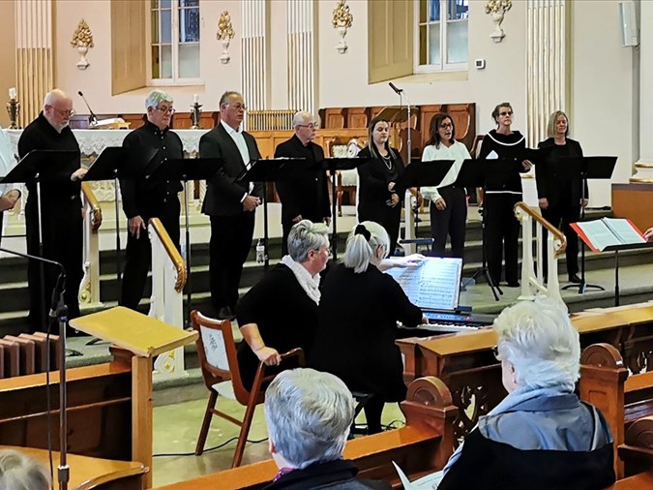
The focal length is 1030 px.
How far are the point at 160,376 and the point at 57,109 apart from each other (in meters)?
1.65

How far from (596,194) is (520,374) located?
883cm

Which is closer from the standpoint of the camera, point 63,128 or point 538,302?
point 538,302

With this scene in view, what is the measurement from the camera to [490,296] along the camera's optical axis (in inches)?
318

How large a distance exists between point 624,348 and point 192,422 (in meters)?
2.28

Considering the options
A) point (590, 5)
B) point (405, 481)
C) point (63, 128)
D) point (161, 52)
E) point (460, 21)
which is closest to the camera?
point (405, 481)

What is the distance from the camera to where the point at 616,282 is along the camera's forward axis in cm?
742

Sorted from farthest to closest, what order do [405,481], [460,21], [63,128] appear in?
[460,21] > [63,128] > [405,481]

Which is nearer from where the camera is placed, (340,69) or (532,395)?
(532,395)

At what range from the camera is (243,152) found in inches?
278

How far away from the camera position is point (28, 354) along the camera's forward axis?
155 inches

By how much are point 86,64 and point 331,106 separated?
3.92 metres

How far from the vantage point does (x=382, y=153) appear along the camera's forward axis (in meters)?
7.94

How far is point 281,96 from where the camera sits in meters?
14.1

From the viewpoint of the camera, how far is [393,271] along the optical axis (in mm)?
5694

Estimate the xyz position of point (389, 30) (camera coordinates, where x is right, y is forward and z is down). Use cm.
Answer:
(83, 1362, -283)

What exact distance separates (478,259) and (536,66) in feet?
10.2

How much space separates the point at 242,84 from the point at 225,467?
10.2 meters

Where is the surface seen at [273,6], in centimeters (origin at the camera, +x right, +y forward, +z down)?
(-73, 1414, -326)

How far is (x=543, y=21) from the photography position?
11517 mm

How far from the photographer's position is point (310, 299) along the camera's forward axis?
4.76 meters

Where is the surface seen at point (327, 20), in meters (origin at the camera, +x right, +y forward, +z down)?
(0.01, 13.81, -2.99)

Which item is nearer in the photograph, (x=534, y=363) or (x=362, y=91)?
(x=534, y=363)
